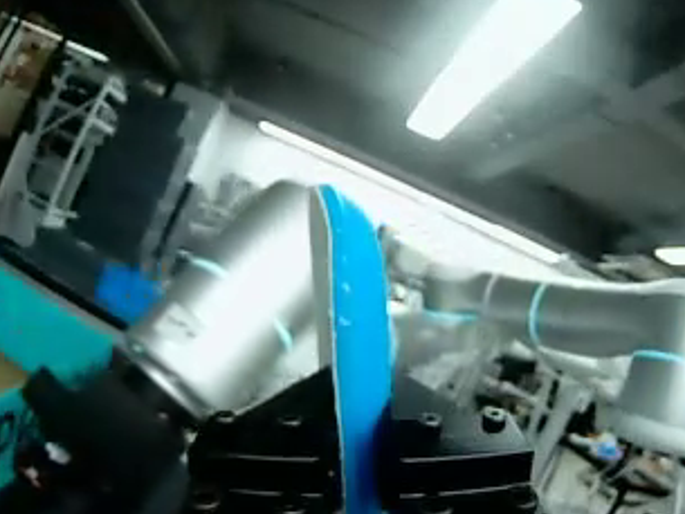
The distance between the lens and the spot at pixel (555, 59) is 2.7 m.
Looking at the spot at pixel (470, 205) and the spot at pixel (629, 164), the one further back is the spot at pixel (470, 205).
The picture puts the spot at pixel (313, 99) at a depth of 4.7 m.
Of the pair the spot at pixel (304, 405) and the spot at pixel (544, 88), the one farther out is the spot at pixel (544, 88).
